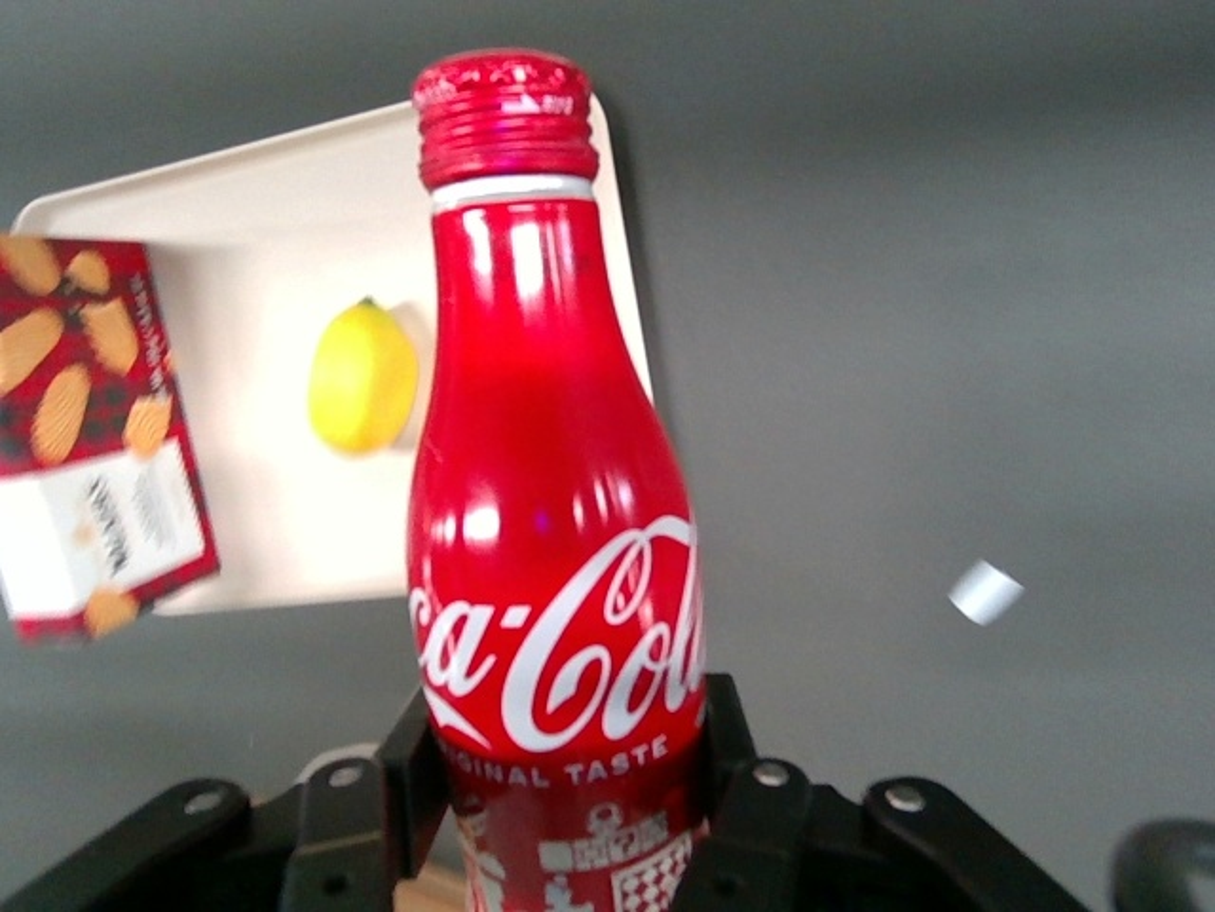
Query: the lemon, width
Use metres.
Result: Something like 0.05 metres.
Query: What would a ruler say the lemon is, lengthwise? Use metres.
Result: 0.08 metres end to end.
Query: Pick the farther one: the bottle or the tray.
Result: My answer is the tray.
